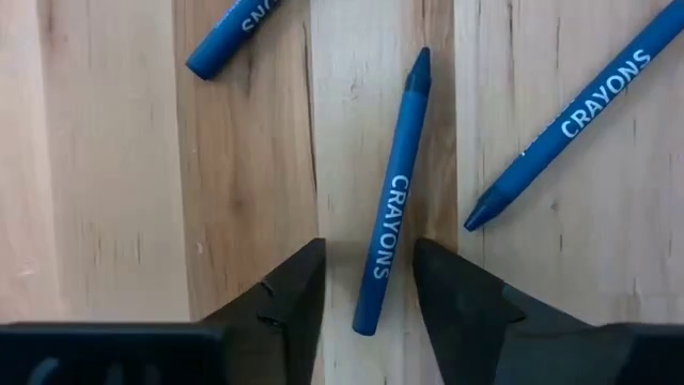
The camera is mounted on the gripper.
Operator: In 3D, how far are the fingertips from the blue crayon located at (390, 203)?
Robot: Approximately 20 mm.
